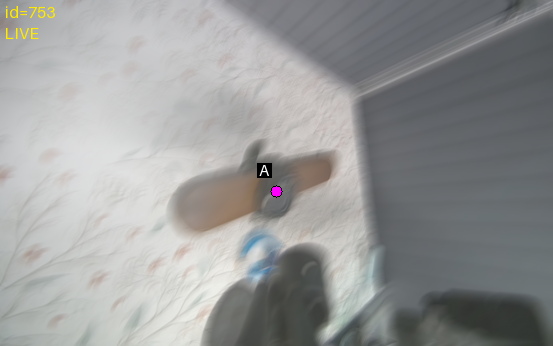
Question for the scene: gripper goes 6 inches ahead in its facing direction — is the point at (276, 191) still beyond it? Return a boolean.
false
